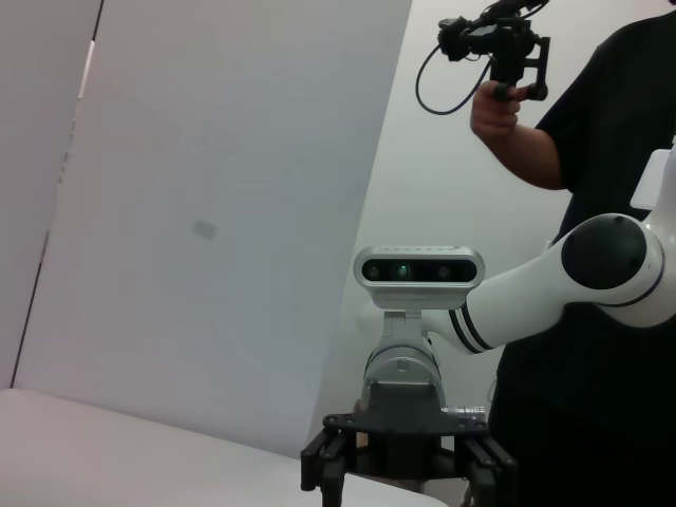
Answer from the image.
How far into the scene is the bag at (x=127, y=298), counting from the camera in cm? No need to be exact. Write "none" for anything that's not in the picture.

none

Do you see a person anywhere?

Yes.

